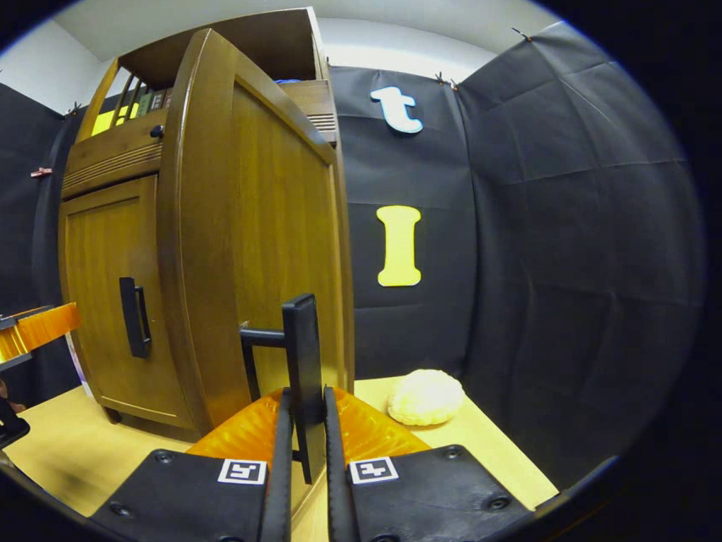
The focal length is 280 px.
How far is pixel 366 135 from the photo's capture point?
59.1 centimetres

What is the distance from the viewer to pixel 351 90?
571 mm

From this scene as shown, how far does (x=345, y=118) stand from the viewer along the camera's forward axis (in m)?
0.573

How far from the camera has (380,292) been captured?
0.628 m

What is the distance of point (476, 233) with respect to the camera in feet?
2.261

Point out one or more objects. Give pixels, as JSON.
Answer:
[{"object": "table", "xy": [487, 438]}]

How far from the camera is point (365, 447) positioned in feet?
0.231

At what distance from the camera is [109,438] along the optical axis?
0.172 meters

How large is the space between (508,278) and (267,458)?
2.178 ft

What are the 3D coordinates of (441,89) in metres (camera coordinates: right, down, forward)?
(0.296, -0.635, 0.657)

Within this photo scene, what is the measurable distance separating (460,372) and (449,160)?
26.03 inches

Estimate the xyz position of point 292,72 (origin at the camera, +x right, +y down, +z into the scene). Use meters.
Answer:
(-0.118, -0.491, 0.430)

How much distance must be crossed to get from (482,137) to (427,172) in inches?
8.53

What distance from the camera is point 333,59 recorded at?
582mm

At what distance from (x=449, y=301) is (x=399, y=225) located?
0.254 m
